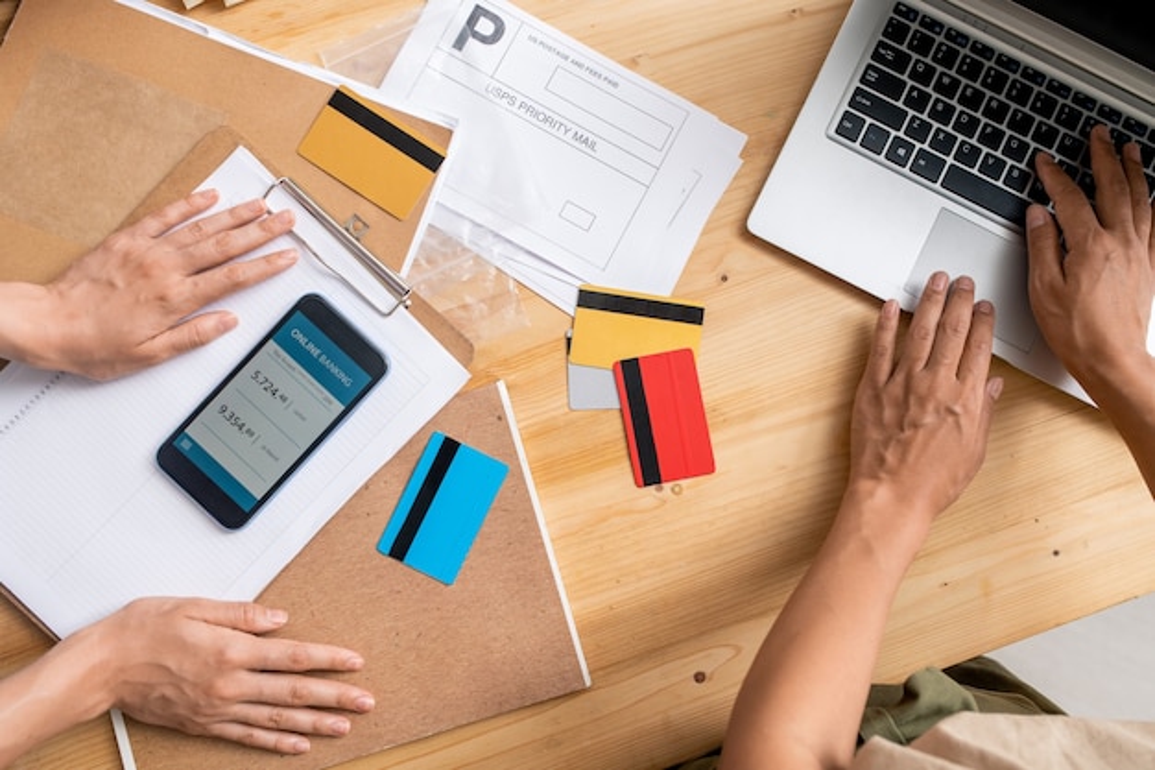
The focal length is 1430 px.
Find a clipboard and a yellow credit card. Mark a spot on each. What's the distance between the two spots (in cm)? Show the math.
Clipboard: at (368, 259), depth: about 92.3 cm
Yellow credit card: at (371, 152), depth: about 93.6 cm
Offset in the image plane: about 7.1 cm
Depth offset = 93.6 - 92.3 = 1.3 cm
Straight-line distance = sqrt(offset in the image plane^2 + depth offset^2) = sqrt(7.1^2 + 1.3^2) = 7.2 cm
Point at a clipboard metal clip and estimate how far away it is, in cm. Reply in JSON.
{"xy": [351, 246], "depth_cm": 92.5}
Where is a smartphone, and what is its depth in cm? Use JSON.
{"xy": [272, 412], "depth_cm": 90.8}
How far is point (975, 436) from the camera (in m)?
0.94
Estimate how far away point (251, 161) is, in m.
0.93
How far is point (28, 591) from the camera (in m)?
0.90
